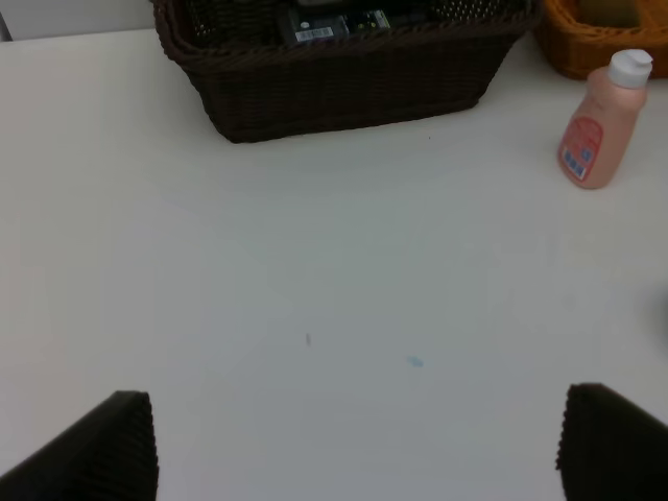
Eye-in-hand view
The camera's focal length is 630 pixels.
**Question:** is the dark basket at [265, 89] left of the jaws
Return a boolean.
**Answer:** true

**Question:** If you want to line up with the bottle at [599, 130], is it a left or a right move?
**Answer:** I'd say right.

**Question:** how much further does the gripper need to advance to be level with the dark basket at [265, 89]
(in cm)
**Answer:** 39.8cm or so.

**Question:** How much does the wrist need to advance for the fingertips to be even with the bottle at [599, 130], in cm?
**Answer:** I'd say 38.3cm.

